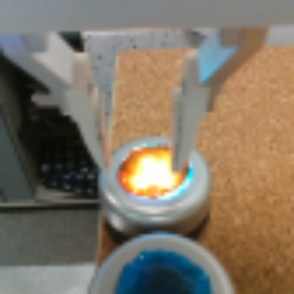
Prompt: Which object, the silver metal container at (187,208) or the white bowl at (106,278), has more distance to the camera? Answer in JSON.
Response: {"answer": "silver metal container"}

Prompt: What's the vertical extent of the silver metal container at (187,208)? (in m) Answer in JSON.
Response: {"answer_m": 0.040}

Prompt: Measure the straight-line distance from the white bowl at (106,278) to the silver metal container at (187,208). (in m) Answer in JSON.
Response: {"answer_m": 0.057}

